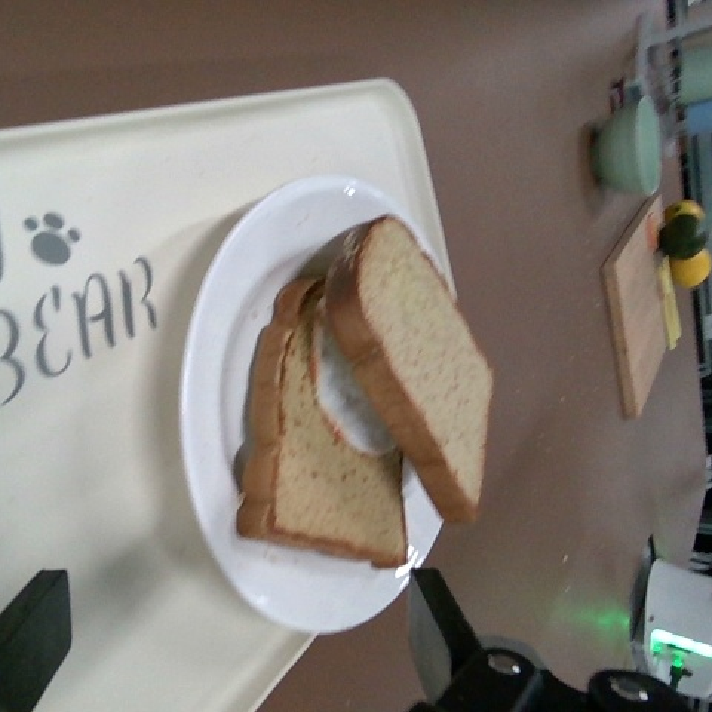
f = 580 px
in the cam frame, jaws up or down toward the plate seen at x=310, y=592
down
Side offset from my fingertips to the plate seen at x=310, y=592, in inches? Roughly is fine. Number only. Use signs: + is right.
+1
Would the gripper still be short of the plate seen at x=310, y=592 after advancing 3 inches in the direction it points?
yep
